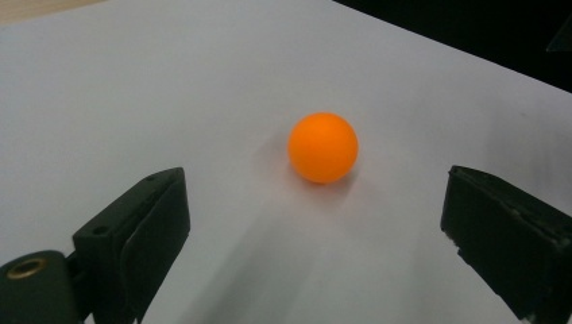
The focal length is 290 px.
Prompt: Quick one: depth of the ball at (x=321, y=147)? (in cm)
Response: I'd estimate 15.2 cm.

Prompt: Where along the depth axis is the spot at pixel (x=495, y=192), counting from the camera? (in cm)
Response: Approximately 6.8 cm.

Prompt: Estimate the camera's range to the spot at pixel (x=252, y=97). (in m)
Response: It's about 0.221 m away.

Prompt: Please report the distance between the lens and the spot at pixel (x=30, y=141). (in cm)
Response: Approximately 16.6 cm.

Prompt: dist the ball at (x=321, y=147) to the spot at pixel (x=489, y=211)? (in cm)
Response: I'd say 9.1 cm.

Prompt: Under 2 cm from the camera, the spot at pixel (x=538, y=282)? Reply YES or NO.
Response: NO

